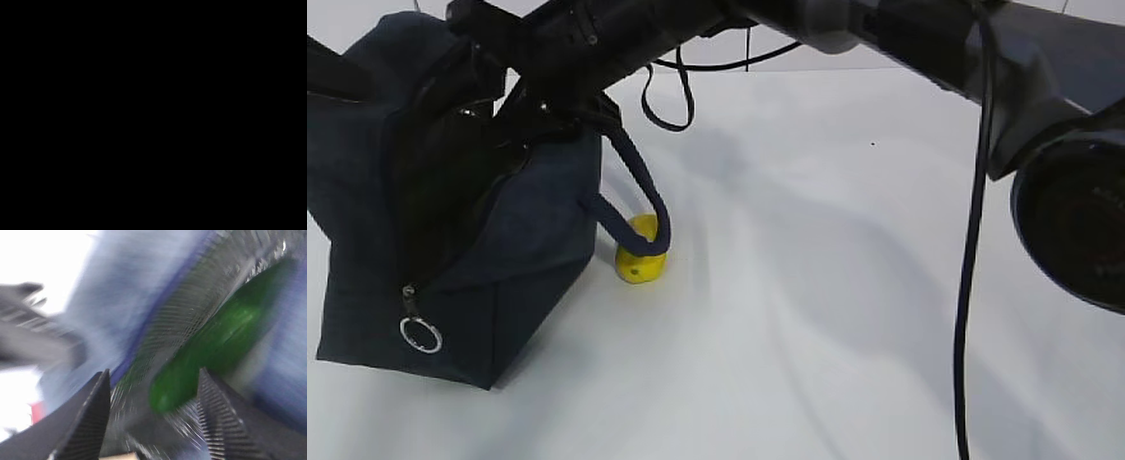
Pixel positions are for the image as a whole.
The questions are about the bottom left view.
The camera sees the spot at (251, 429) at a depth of 0.070 m.
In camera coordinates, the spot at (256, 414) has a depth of 0.079 m.
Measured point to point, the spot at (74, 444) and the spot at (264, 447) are 0.053 m apart.
